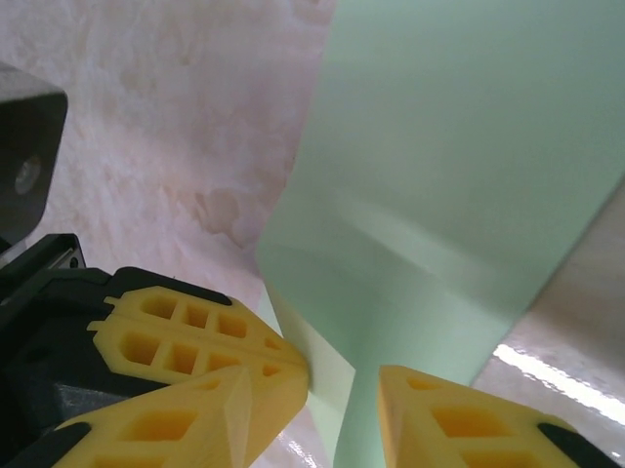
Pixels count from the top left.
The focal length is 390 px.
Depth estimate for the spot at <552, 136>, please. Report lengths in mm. 90 mm
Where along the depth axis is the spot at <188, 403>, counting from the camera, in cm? 7.1 cm
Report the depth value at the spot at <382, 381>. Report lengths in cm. 8.6 cm
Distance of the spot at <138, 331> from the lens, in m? 0.110 m
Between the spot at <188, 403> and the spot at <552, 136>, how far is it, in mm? 99 mm
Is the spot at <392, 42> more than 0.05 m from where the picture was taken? yep
